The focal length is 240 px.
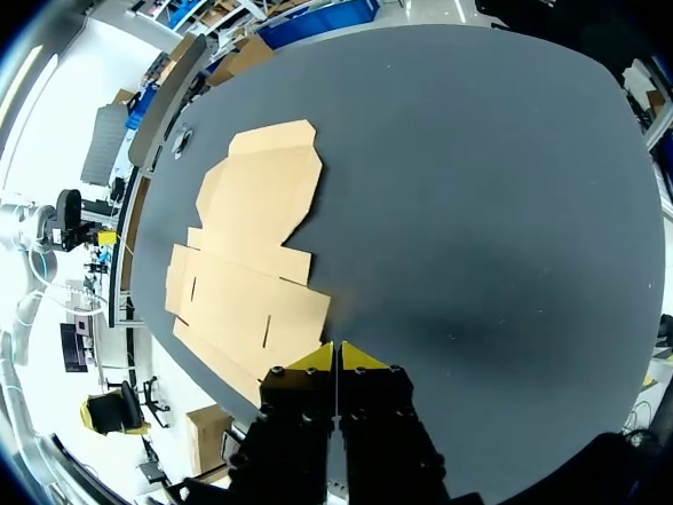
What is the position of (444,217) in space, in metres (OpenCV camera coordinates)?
(0.101, -0.034, 0.209)

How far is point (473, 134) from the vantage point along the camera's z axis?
0.20 meters

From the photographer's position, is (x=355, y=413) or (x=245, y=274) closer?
(x=355, y=413)

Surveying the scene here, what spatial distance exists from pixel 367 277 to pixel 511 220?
15.1 centimetres

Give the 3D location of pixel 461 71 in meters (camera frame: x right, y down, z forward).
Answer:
(0.161, -0.237, 0.215)

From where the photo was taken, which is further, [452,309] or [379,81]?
[379,81]

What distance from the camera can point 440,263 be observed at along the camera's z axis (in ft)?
0.67

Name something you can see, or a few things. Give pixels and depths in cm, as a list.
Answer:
- box (251, 249): 31.3 cm

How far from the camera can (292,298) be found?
27.0cm

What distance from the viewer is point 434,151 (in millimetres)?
222

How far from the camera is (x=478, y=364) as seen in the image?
0.17 m

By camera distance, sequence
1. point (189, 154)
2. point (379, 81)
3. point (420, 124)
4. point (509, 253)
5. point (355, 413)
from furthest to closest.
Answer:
point (189, 154) > point (379, 81) > point (420, 124) > point (509, 253) > point (355, 413)

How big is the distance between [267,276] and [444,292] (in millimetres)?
206

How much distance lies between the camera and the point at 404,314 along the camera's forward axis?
0.21m

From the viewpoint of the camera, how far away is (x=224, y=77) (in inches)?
57.40

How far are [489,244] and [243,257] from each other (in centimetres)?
29.8

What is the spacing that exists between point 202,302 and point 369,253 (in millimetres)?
295

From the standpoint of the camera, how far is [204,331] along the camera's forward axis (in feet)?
1.12
